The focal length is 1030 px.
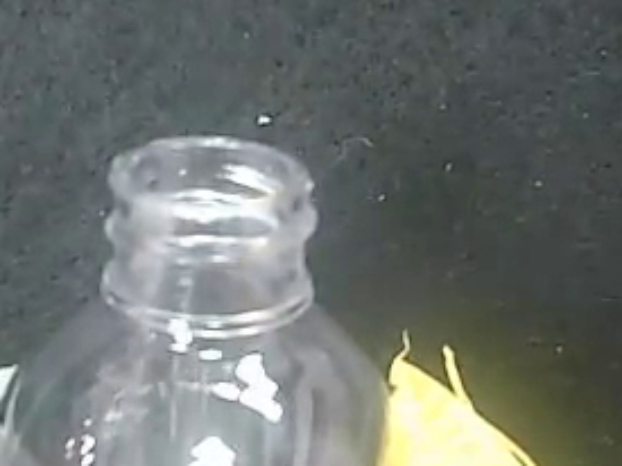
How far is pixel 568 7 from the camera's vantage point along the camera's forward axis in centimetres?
15.9

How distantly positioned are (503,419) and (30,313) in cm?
7.9

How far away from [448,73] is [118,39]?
0.051m

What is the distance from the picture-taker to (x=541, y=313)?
167 millimetres

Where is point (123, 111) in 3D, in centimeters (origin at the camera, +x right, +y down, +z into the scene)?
(-3.0, -1.9, 16.1)

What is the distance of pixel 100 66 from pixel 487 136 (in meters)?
0.061

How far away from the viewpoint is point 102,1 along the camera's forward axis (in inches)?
6.24

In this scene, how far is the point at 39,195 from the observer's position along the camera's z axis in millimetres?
164

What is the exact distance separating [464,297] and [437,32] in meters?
0.041

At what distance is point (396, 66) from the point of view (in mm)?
160

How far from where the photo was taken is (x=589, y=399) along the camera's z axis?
169mm

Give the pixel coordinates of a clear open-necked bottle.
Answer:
(209, 240)

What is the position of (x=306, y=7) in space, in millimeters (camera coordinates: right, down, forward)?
(-1, -34, 159)

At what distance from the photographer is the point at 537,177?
6.41 inches

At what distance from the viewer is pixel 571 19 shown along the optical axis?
0.521ft
